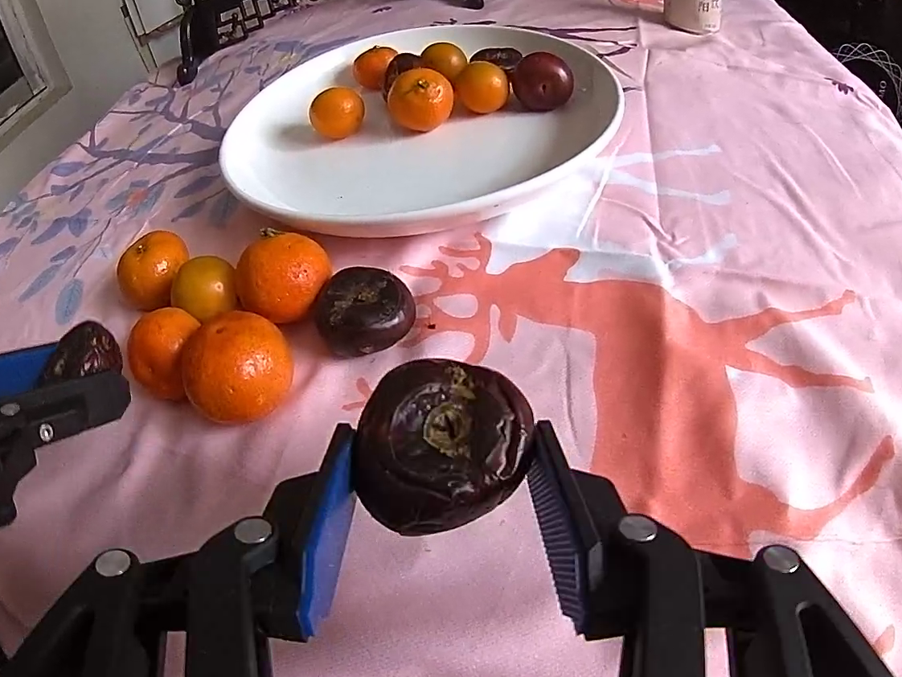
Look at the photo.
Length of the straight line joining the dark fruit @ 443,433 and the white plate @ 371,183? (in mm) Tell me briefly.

Close to 198 mm.

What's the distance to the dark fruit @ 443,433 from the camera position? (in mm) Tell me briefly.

Around 109 mm.

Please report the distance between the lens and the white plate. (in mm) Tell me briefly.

About 274 mm from the camera.

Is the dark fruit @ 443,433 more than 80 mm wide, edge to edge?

No

